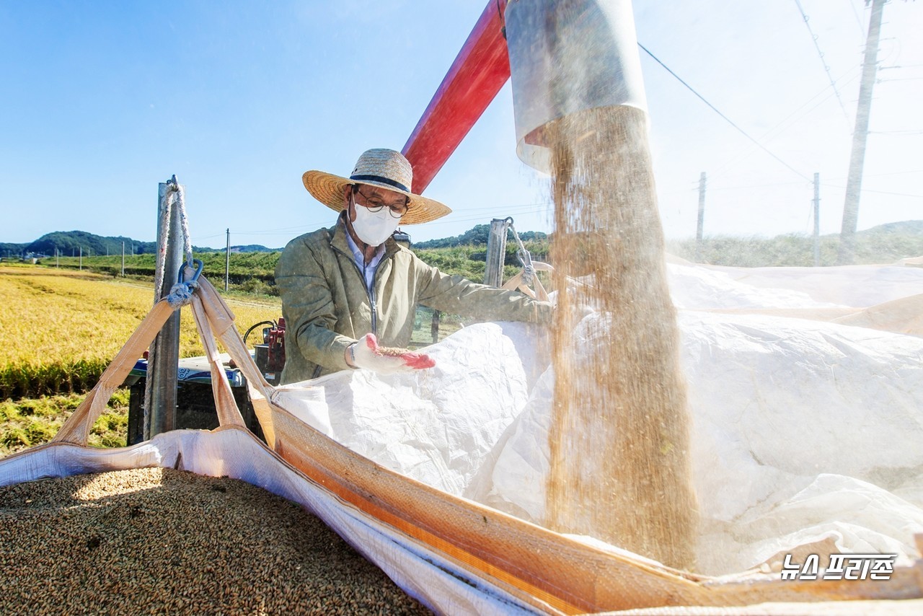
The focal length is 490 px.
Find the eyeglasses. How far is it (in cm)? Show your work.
Pixel: (381, 204)
Edge pixels: (352, 193), (406, 211)
Apparent span = √((406 − 352)² + (211 − 193)²) = 57 px
Real span ≈ 15.0 cm
Depth = focal length × real span / apparent span = 490 × 15.0 / 57 = 128.9 cm
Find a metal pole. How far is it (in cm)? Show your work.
Pixel: (170, 328)
Edge pixels: (159, 433), (170, 184)
Apparent span = √((170 − 159)² + (433 − 184)²) = 249 px
Real span ≈ 71.9 cm
Depth = focal length × real span / apparent span = 490 × 71.9 / 249 = 141.5 cm
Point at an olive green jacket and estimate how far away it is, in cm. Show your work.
Pixel: (378, 312)
Edge pixels: (283, 304), (549, 304)
Apparent span = 549 − 283 = 266 px
Real span ≈ 69.6 cm
Depth = focal length × real span / apparent span = 490 × 69.6 / 266 = 128.2 cm
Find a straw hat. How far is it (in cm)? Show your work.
Pixel: (376, 175)
Edge pixels: (305, 172), (451, 210)
Apparent span = √((451 − 305)² + (210 − 172)²) = 151 px
Real span ≈ 40.3 cm
Depth = focal length × real span / apparent span = 490 × 40.3 / 151 = 130.8 cm
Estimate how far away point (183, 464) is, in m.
1.059
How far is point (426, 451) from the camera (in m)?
0.976
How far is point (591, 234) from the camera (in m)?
0.827
